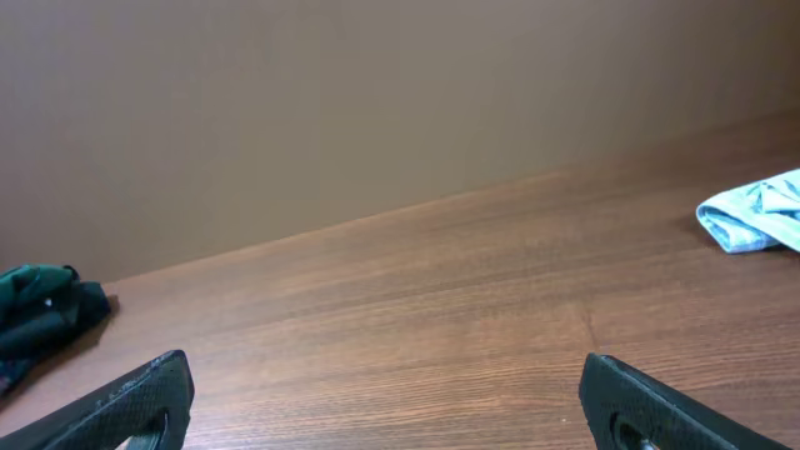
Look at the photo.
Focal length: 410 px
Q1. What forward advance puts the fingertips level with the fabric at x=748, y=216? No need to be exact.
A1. 9 inches

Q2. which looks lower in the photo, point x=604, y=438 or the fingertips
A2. point x=604, y=438

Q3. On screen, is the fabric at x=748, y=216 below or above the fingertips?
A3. above

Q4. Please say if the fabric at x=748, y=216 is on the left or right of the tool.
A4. right

